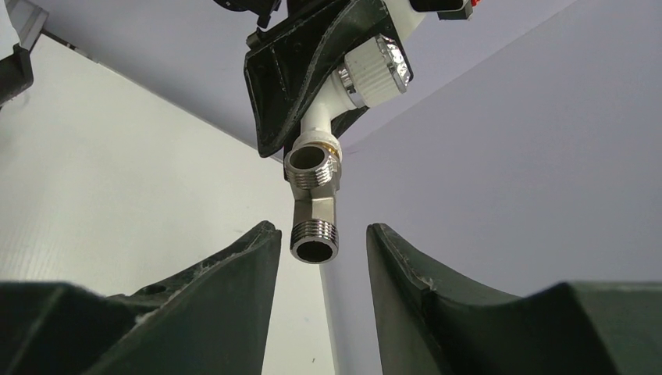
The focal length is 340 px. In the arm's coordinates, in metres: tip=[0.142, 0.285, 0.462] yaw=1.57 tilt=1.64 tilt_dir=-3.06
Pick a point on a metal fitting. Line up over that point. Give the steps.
Metal fitting: pixel (311, 160)
Where the gripper would land: (322, 227)
Offset right in the image ≈ -0.005 m
Offset up in the image ≈ 0.043 m
Image right, in the arm's axes = (cos(yaw), sin(yaw)) = (cos(1.57), sin(1.57)) = (0.001, 1.000)
Image up, in the arm's axes = (-sin(yaw), cos(yaw)) = (-1.000, 0.001)
Move = offset right × image right + offset up × image up = -0.005 × (0.001, 1.000) + 0.043 × (-1.000, 0.001) = (-0.043, -0.005) m
Target = tip + move = (0.142, 0.285) + (-0.043, -0.005) = (0.099, 0.280) m
Length of the move = √((-0.043)² + (-0.005)²) = 0.043 m
Lined up before moving (within 0.02 m)? 0.043 ≥ 0.02, so no
